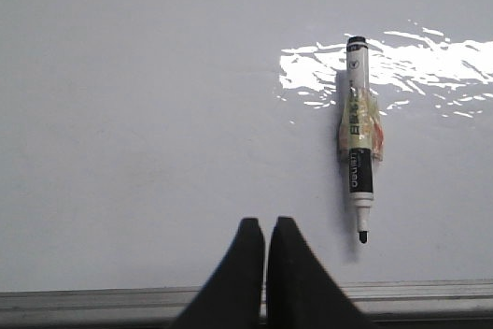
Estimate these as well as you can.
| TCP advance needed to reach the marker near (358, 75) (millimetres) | 201 |
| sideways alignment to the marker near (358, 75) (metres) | 0.06 right |
